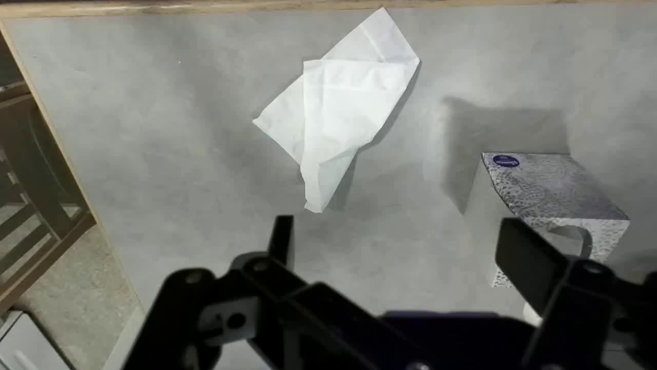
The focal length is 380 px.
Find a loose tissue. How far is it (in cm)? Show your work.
Location: (346, 105)
Edge pixels: (294, 158), (402, 34)
Size in pixels = √((402 − 294)² + (158 − 34)²) = 164 px
Physical size ≈ 20.5 cm
Distance from the camera = focal length × physical size ÷ size in pixels = 380 × 20.5 ÷ 164 = 47.5 cm
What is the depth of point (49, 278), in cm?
202.6
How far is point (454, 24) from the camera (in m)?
0.410
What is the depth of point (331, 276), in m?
0.664
